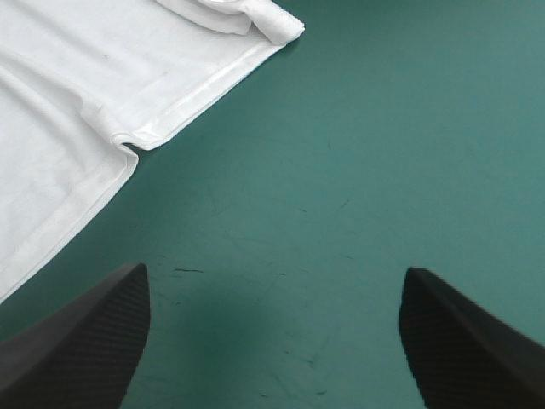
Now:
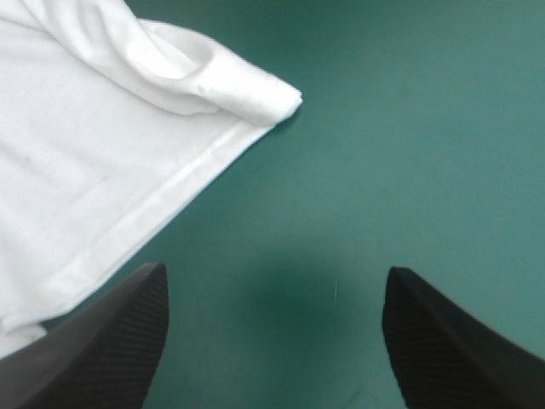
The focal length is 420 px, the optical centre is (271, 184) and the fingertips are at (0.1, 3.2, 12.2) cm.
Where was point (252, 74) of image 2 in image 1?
[274, 6]
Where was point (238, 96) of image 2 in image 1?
[268, 17]
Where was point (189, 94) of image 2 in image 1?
[237, 12]
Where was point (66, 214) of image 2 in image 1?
[138, 94]
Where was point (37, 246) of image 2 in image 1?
[117, 114]
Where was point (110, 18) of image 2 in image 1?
out of view
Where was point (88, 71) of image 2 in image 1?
[149, 1]
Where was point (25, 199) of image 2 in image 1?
[105, 83]
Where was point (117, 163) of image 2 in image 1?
[174, 63]
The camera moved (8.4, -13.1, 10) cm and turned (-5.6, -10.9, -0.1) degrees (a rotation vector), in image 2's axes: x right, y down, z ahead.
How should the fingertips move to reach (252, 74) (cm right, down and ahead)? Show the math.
Match in image 1: (274, 6)
Lens distortion: small
With the camera's turn undone = (274, 6) rotated by (5.6, 10.9, 0.1) degrees = (358, -49)
Shift in y = -49 - 74 = -123 px
Pixels from centre = -49 - 184 = -233 px
Depth = (focal length * move down - pixels from centre * move ahead) / shift = (420 * (-13.1) - (-233) * 10) / (-123) = (-5502 - (-2330)) / (-123) = -3172 / (-123) = 25.8 cm
Right of the camera = (x - centre x) * depth / focal length = (252 - 271) * 25.8 / 420 = -1.2 cm
Down from the camera = (y - centre y) * depth / focal length = (74 - 184) * 25.8 / 420 = -6.8 cm
Offset = (right, down, depth) - fingertips = (-1.2, -6.8, 25.8) - (0.1, 3.2, 12.2) = (-1.3, -10.0, 13.6) cm
Is that point where the fingertips would close? no
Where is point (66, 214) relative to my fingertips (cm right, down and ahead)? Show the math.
Match in image 1: (138, 94)
Lens distortion: small
With the camera's turn undone = (138, 94) rotated by (5.6, 10.9, 0.1) degrees = (220, 54)
Shift in y = 54 - 214 = -160 px
Pixels from centre = 54 - 184 = -130 px
Depth = (focal length * move down - pixels from centre * move ahead) / shift = (420 * (-13.1) - (-130) * 10) / (-160) = (-5502 - (-1300)) / (-160) = -4202 / (-160) = 26.3 cm
Right of the camera ~ -12.6 cm
Down from the camera ~ 1.8 cm
Offset = (right, down, depth) - fingertips = (-12.6, 1.8, 26.3) - (0.1, 3.2, 12.2) = (-12.7, -1.4, 14.1) cm
Is that point where the fingertips would close? no
